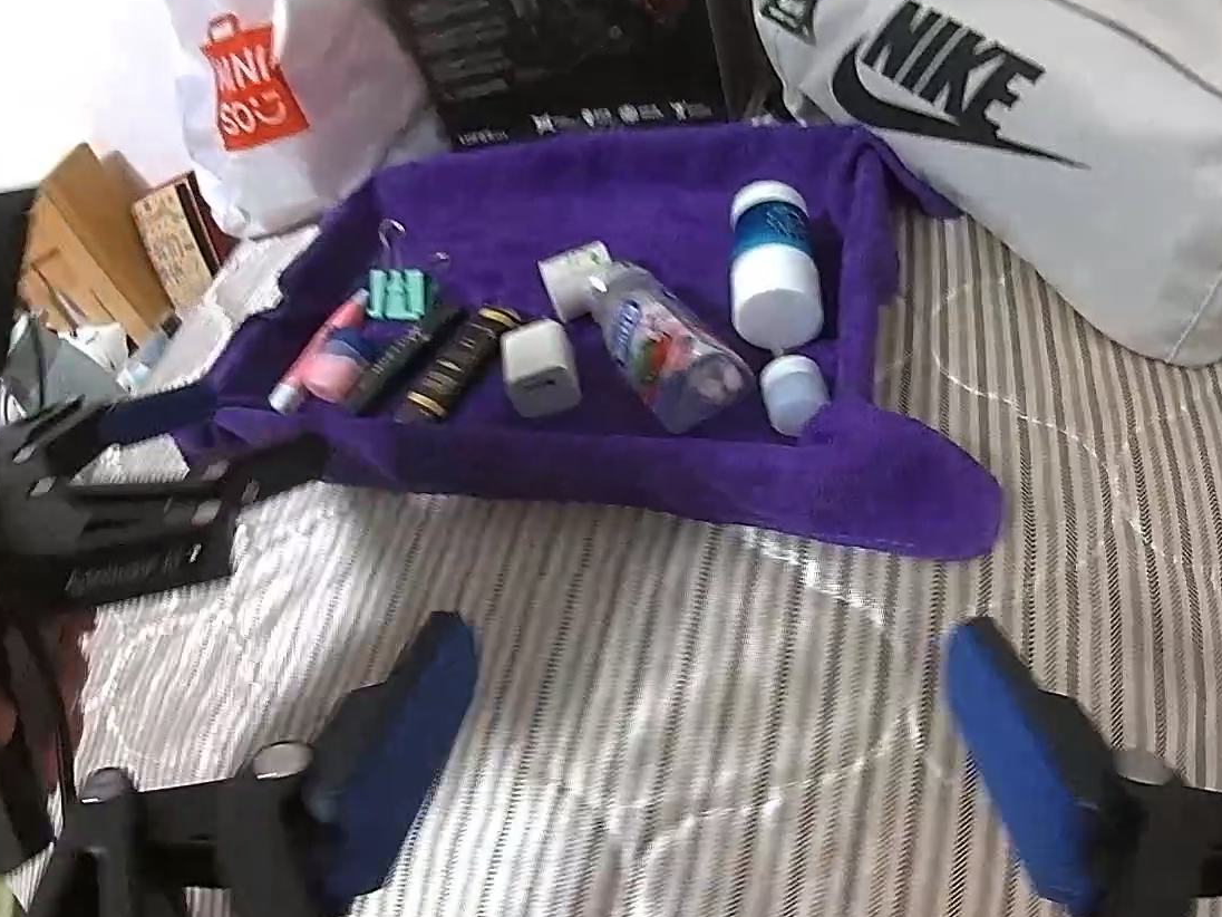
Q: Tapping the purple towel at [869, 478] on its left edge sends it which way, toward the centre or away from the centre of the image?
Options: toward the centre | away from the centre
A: away from the centre
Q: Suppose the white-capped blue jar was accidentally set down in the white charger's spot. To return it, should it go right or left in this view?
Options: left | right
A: right
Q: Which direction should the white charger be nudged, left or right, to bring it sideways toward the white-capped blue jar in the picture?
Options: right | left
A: right
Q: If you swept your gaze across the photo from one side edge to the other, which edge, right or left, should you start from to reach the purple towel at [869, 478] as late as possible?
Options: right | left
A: left
